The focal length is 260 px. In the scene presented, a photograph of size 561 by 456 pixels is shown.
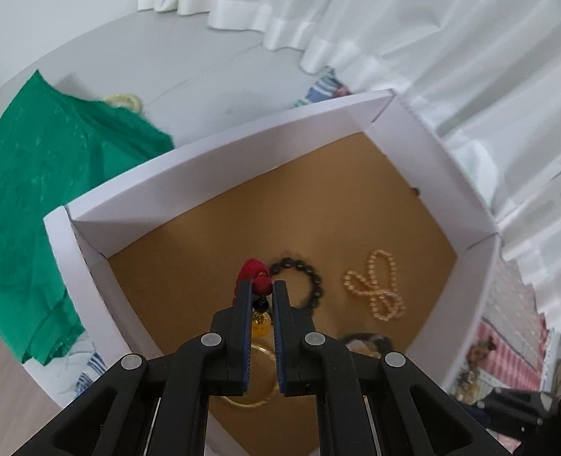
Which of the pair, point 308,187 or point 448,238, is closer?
point 308,187

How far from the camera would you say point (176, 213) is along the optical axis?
24.6 centimetres

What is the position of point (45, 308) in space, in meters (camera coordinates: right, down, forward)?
(-0.208, 0.075, 0.152)

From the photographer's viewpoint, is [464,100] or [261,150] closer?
[261,150]

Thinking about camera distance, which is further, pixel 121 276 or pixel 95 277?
pixel 121 276

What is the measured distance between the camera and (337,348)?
71 millimetres

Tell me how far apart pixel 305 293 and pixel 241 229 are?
0.096 metres

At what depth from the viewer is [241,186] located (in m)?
0.293

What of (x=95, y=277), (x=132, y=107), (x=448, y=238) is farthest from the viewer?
(x=448, y=238)

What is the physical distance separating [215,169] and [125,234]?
10.1 cm

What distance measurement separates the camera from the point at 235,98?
0.382m

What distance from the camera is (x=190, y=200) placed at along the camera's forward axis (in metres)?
0.242

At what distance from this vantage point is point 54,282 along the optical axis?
6.58 inches

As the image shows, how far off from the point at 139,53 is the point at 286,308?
21.11 inches

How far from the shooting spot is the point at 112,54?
346mm

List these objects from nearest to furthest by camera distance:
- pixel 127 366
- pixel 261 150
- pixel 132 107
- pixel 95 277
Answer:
pixel 127 366 < pixel 95 277 < pixel 261 150 < pixel 132 107

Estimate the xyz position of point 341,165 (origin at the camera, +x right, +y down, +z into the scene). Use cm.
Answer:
(9.0, -9.1, 36.8)

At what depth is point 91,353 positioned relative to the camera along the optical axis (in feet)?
0.578

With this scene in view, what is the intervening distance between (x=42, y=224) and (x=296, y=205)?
0.952ft

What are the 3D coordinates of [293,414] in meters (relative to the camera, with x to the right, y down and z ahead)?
(0.017, 0.186, 0.211)

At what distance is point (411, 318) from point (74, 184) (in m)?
0.433

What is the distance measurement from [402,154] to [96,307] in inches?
18.02

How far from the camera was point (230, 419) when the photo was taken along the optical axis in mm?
191
